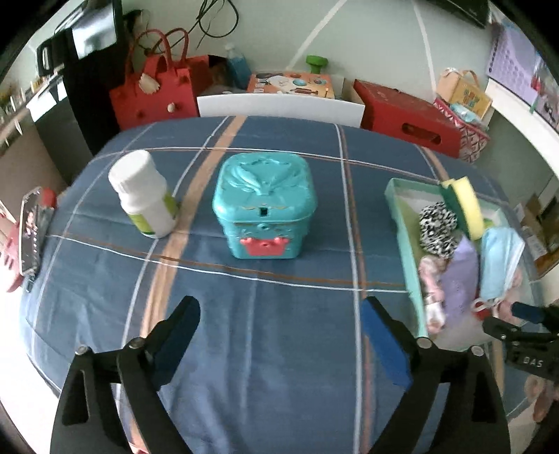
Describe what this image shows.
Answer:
A table with a dark blue striped cloth holds a white bottle, a teal lidded box and a bin of assorted cloths, with black robot grippers at the edges and bags and boxes behind.
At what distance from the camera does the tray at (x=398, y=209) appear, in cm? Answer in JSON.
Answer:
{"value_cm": 25.6}
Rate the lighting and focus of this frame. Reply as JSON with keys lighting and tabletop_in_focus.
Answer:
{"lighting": "bright", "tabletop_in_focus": true}
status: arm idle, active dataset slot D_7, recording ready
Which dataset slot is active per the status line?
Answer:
Slot D_7
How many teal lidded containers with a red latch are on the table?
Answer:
There is one.
